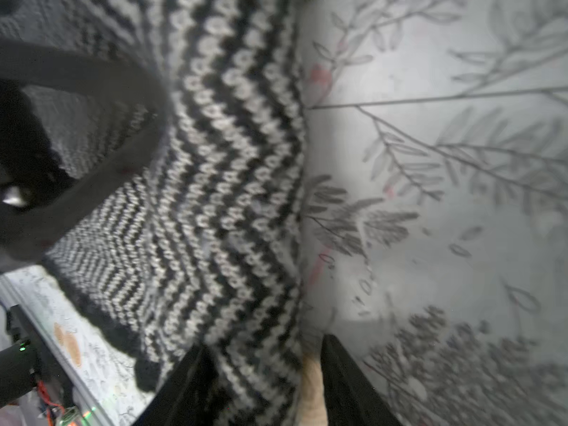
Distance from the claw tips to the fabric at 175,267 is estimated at 4.7 centimetres.
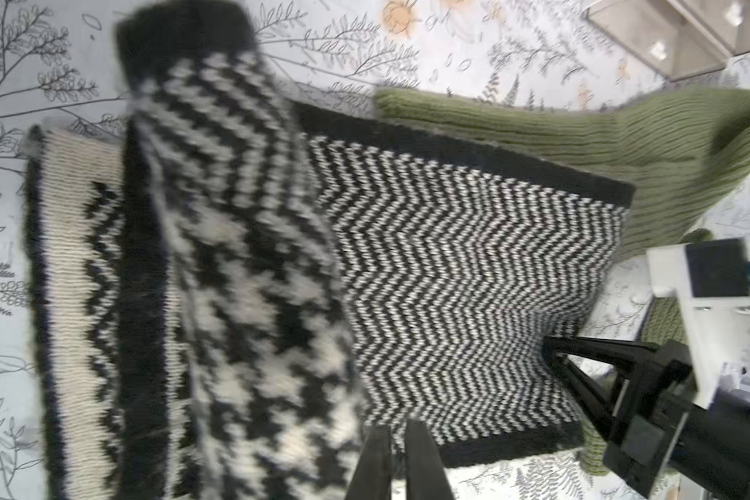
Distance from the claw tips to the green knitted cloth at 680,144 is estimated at 40.2 centimetres.
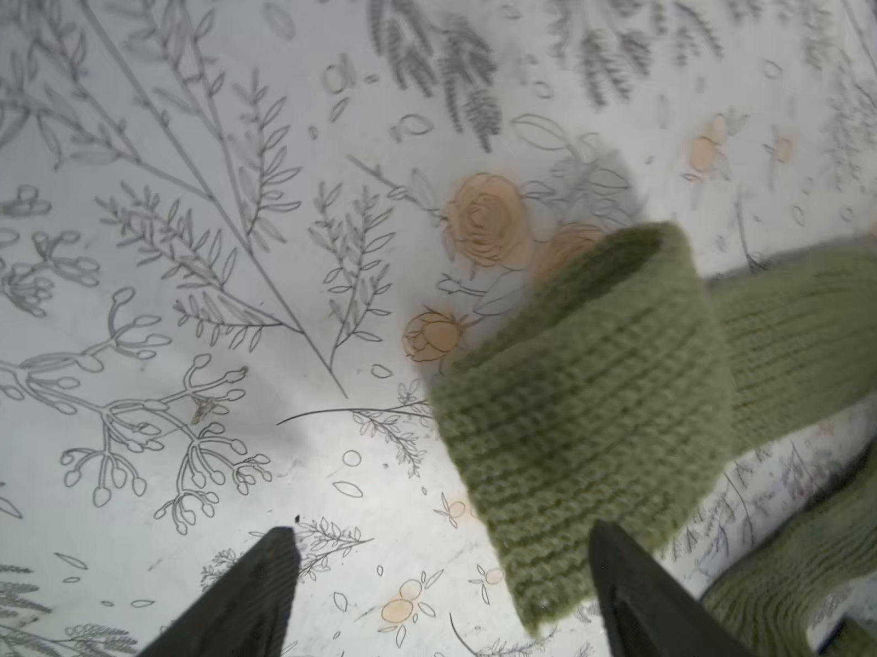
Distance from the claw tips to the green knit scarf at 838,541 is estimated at 28.5 centimetres.
